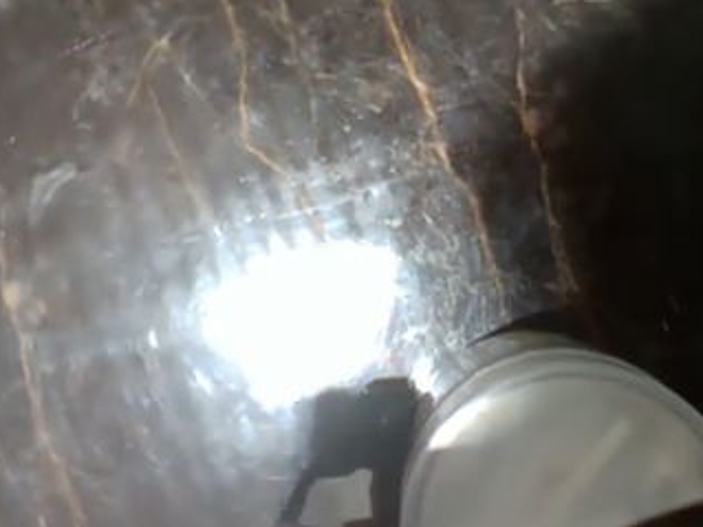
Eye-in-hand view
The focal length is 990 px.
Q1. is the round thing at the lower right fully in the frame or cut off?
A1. cut off by the frame

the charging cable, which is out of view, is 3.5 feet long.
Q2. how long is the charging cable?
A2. 3.5 feet

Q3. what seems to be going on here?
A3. hard to tell, maybe reaching toward a round object

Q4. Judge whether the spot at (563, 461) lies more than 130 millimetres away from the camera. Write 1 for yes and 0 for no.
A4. 1

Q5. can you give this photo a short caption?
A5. bright glare on a dark, veined surface

